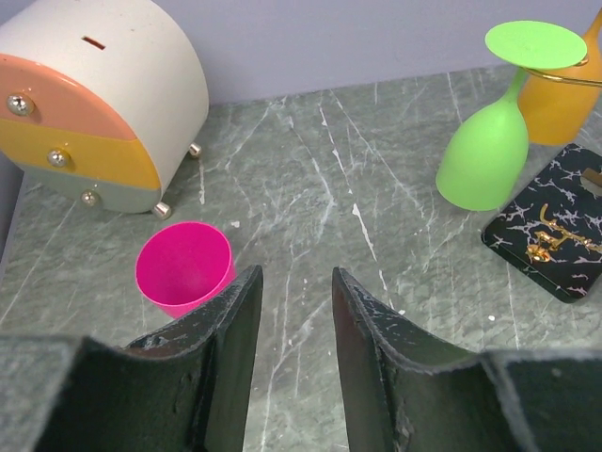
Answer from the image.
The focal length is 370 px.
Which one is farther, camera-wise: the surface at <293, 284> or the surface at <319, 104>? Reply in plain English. The surface at <319, 104> is further away.
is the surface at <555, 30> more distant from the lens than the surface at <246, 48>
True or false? false
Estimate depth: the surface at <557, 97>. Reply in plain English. 16.3 in or so.
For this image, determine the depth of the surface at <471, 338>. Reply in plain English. Approximately 17.6 in.
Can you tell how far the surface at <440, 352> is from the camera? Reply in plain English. Approximately 3.0 in.
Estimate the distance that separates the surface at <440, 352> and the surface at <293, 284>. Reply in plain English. It comes to 16.4 in.
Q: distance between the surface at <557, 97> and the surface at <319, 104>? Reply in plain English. My estimate is 15.0 in.
